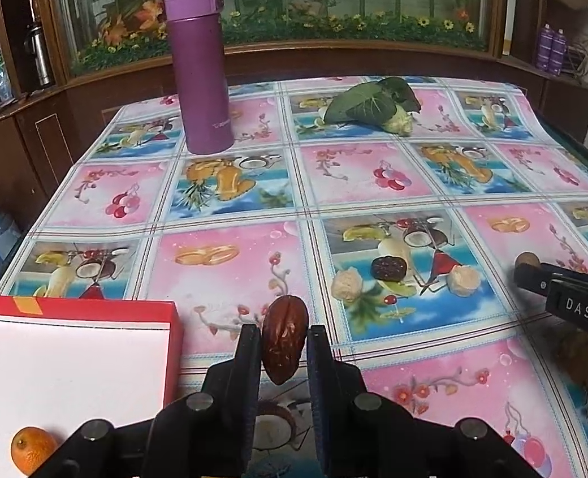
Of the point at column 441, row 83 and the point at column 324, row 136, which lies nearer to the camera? the point at column 324, row 136
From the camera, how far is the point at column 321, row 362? approx. 9.7 centimetres
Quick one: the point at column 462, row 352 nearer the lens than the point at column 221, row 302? yes
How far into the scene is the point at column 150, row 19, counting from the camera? approx. 102.6 centimetres
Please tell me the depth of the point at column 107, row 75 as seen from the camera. approx. 108.5 centimetres
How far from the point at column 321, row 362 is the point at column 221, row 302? approx. 16.2 centimetres
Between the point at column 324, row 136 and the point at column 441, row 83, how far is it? approx. 28.0 centimetres
